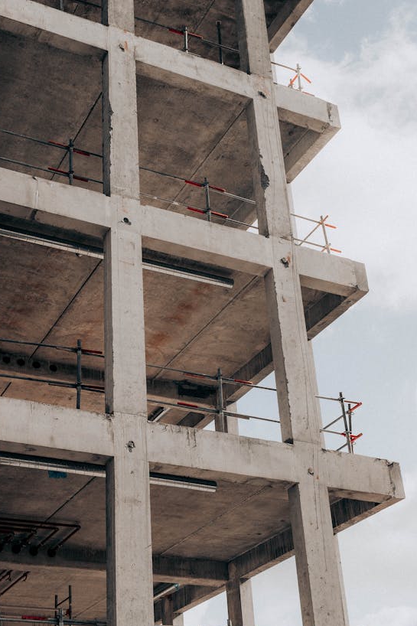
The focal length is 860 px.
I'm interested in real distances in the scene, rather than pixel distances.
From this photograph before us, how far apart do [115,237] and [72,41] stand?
393cm

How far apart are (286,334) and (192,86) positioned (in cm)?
518

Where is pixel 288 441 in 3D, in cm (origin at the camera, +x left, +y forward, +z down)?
(-127, 1359, 202)

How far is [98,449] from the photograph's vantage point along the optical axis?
38.7 feet

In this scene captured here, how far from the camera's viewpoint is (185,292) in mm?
17436

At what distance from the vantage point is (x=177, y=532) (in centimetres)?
1737

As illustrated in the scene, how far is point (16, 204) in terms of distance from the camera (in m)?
12.9

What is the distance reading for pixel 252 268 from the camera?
49.1ft

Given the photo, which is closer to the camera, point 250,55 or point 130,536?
point 130,536

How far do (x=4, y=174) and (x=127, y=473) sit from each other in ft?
16.2

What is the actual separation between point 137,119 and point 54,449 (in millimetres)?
7297

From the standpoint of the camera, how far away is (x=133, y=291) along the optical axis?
43.2ft

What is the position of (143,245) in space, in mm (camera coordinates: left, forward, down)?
(1065, 14044, -1108)

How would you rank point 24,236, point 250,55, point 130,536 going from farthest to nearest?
point 250,55, point 24,236, point 130,536

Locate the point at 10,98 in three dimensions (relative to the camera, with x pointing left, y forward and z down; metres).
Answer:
(3.73, 16.10, -4.04)

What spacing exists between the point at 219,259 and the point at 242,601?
8.23 m

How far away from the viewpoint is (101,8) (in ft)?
55.5

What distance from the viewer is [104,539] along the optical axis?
17.5 m

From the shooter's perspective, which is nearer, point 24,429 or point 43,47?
point 24,429

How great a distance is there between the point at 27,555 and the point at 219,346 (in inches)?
235

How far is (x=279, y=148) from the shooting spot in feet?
53.5

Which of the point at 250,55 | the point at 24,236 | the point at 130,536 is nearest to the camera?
the point at 130,536

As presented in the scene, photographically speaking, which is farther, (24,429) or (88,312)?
(88,312)
